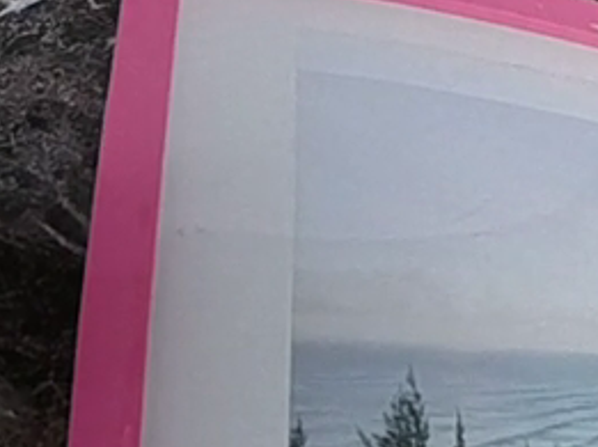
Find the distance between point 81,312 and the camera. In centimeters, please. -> 23.2 cm
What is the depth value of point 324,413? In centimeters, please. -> 23.6 cm
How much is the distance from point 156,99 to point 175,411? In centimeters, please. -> 10.6 cm
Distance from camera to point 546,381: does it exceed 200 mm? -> yep
